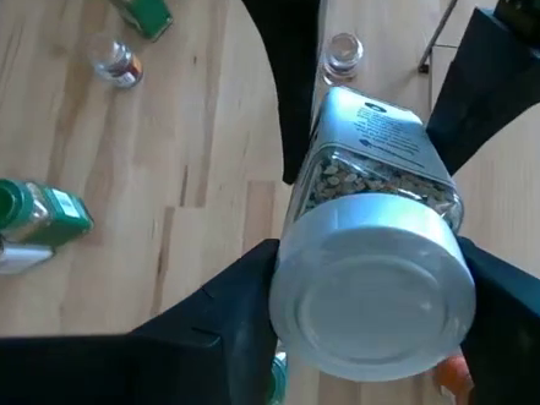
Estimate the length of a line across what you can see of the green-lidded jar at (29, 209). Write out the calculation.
True size ≈ 5.4 cm
Opposite edges: (26, 242), (33, 183)
Apparent size = sqrt((33 - 26)^2 + (242 - 183)^2) = 59 px
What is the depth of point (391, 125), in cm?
13.7
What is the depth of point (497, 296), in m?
0.075
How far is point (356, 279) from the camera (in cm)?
8.1
